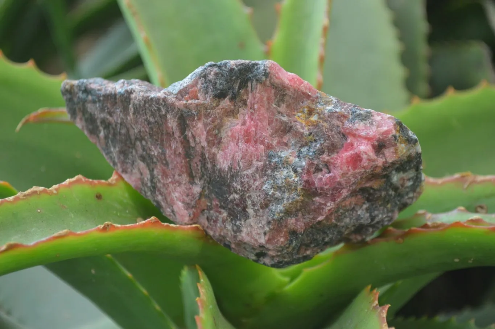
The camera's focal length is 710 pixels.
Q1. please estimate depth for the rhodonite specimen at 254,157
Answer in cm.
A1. 25.5 cm

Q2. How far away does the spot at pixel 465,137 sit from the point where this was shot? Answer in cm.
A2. 37.7 cm

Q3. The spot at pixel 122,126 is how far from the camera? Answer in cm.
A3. 27.9 cm

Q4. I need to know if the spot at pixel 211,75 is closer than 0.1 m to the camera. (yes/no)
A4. no

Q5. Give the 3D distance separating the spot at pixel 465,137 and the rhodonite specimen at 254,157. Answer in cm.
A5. 16.7 cm

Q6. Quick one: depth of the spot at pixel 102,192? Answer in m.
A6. 0.277 m

